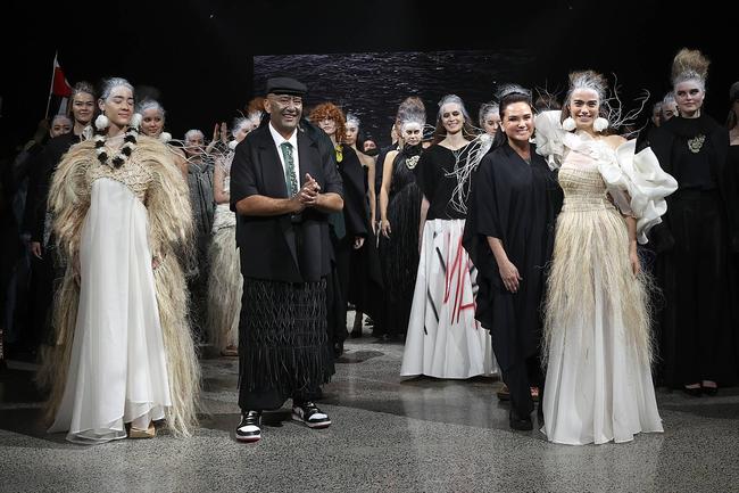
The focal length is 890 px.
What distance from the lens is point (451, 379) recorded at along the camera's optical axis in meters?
5.34

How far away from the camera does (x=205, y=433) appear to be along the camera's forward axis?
4.00 meters

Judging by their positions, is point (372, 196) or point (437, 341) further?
point (372, 196)

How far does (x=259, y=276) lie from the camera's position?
390 centimetres

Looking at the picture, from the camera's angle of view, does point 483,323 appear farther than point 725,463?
Yes

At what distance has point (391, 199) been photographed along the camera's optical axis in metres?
7.11

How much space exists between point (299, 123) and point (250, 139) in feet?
1.14

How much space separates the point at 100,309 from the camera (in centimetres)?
383

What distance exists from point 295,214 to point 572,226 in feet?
3.98

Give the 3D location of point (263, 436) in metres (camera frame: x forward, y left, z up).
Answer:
(3.94, 0.47, -0.84)

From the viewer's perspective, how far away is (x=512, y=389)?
13.0 feet

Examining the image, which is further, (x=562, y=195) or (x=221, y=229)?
(x=221, y=229)

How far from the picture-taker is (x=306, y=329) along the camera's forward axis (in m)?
3.99

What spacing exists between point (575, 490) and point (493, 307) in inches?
44.3

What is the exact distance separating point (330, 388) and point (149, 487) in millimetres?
2016

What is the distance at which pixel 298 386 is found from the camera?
403 centimetres

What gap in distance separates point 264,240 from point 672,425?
2.02 metres

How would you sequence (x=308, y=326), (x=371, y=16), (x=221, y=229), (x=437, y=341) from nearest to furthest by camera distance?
(x=308, y=326)
(x=437, y=341)
(x=221, y=229)
(x=371, y=16)

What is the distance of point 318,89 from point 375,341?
2.78 meters

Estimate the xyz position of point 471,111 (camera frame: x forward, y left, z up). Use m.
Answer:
(8.57, -0.98, 1.30)

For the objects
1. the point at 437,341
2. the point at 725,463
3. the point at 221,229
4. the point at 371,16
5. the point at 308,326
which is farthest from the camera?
the point at 371,16

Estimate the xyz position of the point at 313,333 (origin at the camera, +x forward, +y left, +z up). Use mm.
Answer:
(4012, 253, -388)

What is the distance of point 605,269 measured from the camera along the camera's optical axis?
3.79 m
